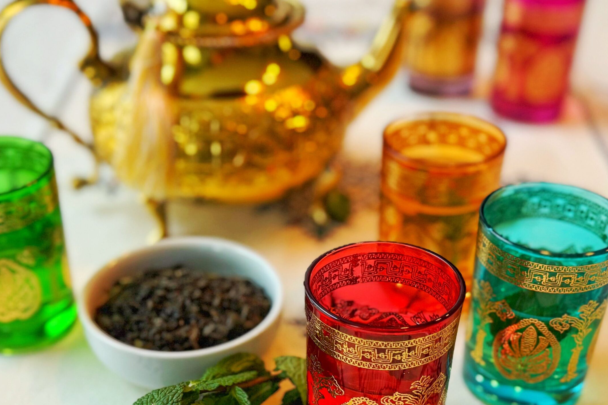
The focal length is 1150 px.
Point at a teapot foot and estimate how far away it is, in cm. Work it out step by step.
Position in the image: (158, 217)
Edges: (155, 199), (159, 239)
Span in pixels = √((159 − 155)² + (239 − 199)²) = 40 px
Actual span ≈ 1.9 cm
Depth = focal length × actual span ÷ span in pixels = 1150 × 1.9 ÷ 40 = 54.6 cm
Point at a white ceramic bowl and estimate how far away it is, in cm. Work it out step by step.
Position in the image: (180, 360)
Edges: (90, 343), (275, 272)
Span in pixels = √((275 − 90)² + (343 − 272)²) = 198 px
Actual span ≈ 7.9 cm
Depth = focal length × actual span ÷ span in pixels = 1150 × 7.9 ÷ 198 = 45.9 cm
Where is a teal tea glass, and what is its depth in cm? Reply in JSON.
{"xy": [541, 295], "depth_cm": 40.8}
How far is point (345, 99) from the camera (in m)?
0.54
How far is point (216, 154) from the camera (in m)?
0.50
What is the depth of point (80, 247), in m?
0.54
